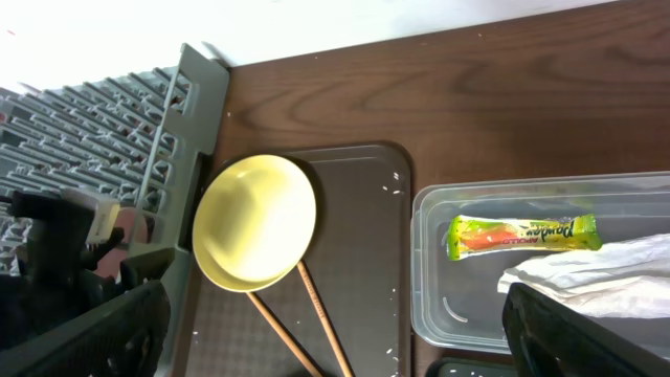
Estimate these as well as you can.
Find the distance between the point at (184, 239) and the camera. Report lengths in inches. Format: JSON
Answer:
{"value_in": 18.9}
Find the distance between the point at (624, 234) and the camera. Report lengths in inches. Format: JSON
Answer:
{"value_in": 12.6}
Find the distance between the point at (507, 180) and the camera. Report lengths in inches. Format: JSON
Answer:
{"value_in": 14.6}
